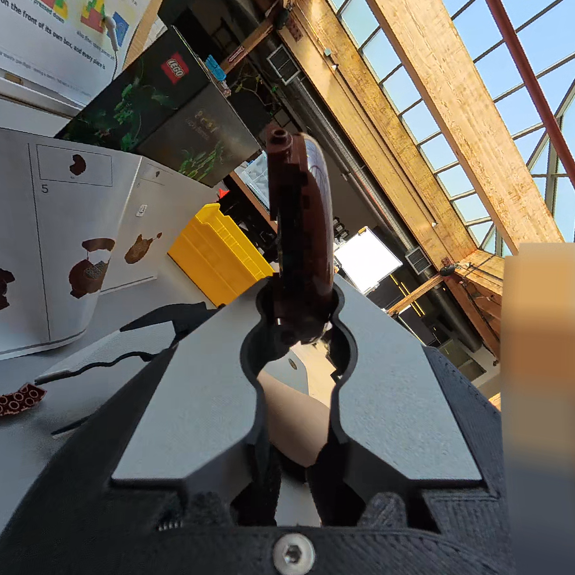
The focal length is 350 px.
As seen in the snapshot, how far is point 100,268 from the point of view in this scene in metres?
0.349

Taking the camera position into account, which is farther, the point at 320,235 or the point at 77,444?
the point at 320,235

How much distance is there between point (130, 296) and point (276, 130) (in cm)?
44.3

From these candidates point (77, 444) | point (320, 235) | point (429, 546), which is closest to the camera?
point (429, 546)

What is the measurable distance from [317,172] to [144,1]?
16.87 inches

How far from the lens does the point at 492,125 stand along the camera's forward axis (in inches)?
166.58

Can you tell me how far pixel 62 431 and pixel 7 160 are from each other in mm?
215

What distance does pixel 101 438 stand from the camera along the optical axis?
0.235 feet

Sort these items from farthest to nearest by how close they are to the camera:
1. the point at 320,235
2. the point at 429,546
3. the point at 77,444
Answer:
the point at 320,235, the point at 77,444, the point at 429,546

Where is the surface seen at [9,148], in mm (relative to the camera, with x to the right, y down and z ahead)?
(-209, -105, 287)

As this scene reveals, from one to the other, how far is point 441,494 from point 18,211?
34.9 centimetres

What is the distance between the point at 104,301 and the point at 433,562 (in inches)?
18.23

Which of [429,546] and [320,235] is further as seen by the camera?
[320,235]

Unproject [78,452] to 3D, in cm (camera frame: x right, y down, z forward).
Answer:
(-4.0, 3.2, 6.9)

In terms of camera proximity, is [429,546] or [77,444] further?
[77,444]

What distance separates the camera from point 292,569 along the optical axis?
5.0 cm

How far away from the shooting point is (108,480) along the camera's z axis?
0.064 metres

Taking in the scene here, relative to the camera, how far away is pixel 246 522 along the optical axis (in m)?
0.344

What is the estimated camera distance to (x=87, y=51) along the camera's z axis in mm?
365

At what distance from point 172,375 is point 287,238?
0.166ft

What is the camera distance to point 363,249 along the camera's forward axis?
451.2cm

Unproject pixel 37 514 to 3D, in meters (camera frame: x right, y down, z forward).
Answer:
(-0.042, 0.038, 0.059)

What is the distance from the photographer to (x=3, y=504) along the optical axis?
22.4 centimetres
